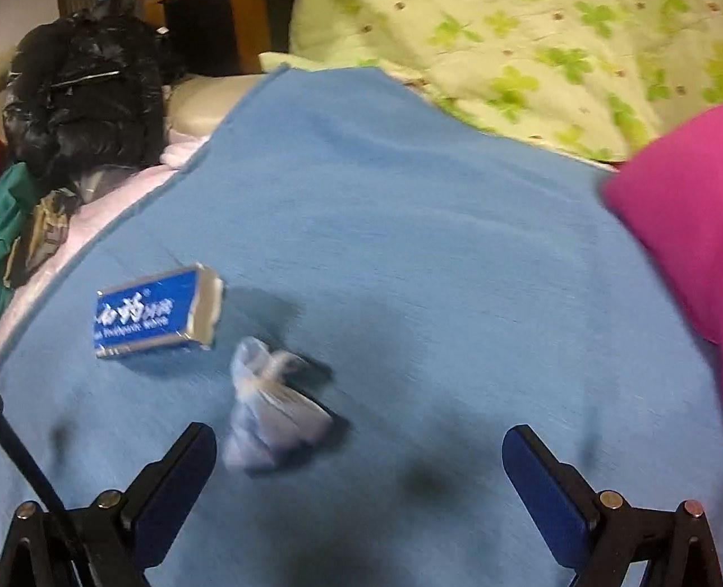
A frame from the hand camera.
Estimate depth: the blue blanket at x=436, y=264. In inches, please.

about 10.2 in

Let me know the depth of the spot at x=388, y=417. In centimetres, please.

about 17.7 cm

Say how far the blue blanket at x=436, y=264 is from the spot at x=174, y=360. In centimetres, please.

about 20.3 cm

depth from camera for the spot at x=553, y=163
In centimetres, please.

about 41.5 cm

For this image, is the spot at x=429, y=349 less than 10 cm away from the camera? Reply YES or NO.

NO

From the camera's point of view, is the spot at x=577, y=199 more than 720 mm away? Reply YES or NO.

NO

